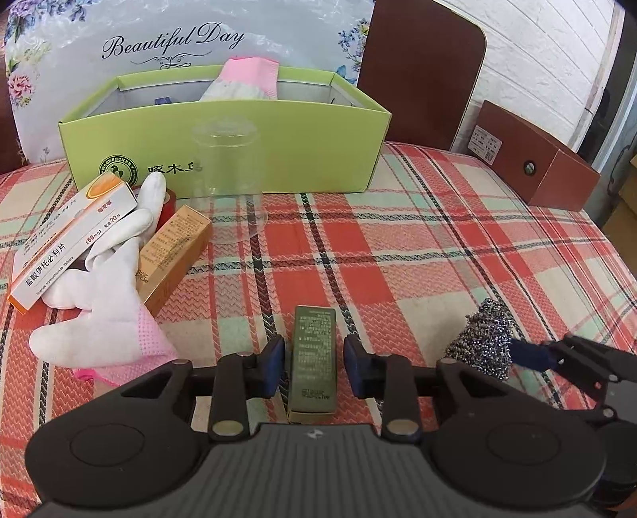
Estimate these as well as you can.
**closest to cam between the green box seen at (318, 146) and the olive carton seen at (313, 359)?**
the olive carton

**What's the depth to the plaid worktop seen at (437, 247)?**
0.262 m

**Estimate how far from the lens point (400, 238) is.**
0.260 m

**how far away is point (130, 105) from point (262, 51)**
0.173 m

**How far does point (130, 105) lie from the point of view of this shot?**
0.269 m

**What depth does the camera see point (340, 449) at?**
0.054 m

